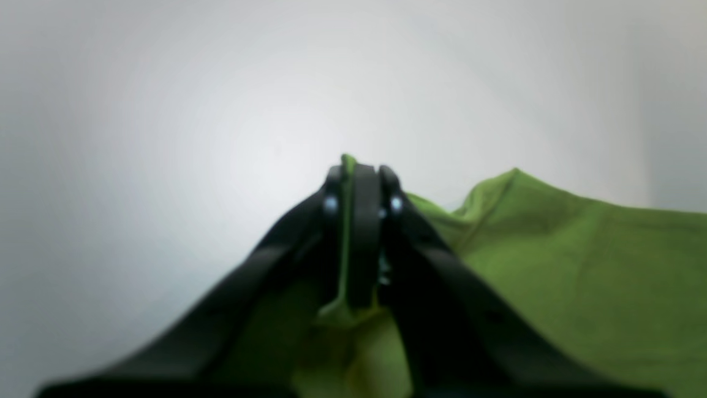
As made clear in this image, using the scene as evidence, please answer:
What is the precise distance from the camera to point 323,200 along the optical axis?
0.333 ft

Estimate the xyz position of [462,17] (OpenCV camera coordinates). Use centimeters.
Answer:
(7.6, -12.6, 23.4)

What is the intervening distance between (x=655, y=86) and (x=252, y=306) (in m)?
0.327

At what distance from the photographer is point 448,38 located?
225mm

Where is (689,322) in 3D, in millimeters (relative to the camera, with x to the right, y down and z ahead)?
(187, 68, 180)

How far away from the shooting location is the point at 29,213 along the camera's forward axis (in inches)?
5.74

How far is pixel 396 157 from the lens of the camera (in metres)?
0.188

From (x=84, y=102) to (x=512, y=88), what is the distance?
0.248 metres

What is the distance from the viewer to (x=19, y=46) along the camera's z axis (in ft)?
0.558

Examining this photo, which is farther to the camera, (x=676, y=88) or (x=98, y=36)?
(x=676, y=88)

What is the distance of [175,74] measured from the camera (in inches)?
7.11

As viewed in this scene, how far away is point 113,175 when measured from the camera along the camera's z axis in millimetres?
158

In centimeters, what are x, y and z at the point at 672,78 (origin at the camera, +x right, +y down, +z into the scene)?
(25.0, -9.4, 25.8)

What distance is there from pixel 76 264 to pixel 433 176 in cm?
17.6

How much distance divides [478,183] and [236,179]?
0.133 m

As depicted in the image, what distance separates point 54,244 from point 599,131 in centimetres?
31.5

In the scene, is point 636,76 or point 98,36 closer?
point 98,36

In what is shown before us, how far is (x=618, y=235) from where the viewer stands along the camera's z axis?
0.621 feet

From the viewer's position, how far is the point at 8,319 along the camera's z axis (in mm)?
132

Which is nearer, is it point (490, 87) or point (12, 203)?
point (12, 203)

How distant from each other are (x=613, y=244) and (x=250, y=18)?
0.815 feet
